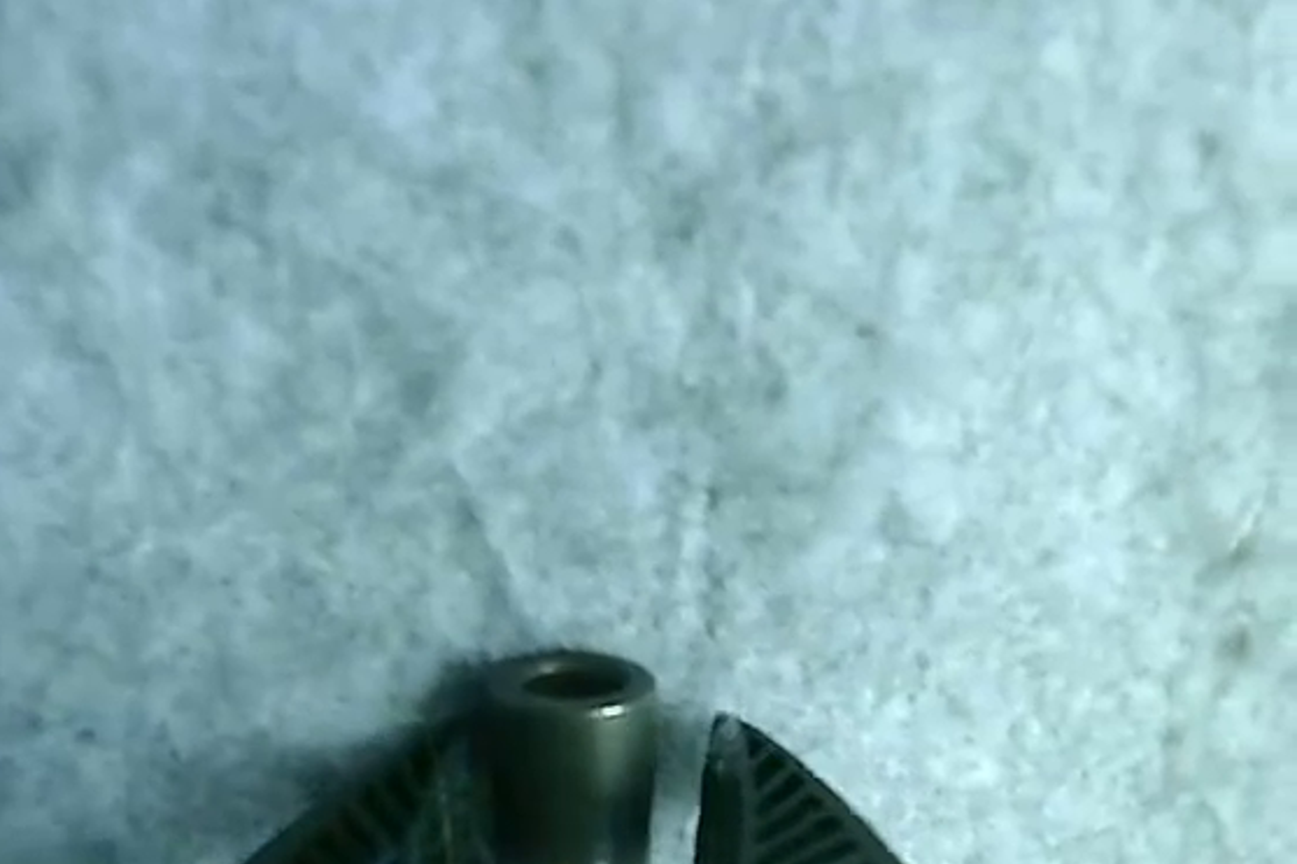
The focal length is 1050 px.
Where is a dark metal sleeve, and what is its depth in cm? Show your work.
Pixel: (569, 718)
Edge pixels: (490, 827), (648, 827)
Span in the image = 648 − 490 = 158 px
Actual span ≈ 1.7 cm
Depth = focal length × actual span / span in the image = 1050 × 1.7 / 158 = 11.3 cm
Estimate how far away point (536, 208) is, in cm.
10.8
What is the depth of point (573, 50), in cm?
10.5
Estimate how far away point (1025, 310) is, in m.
0.129
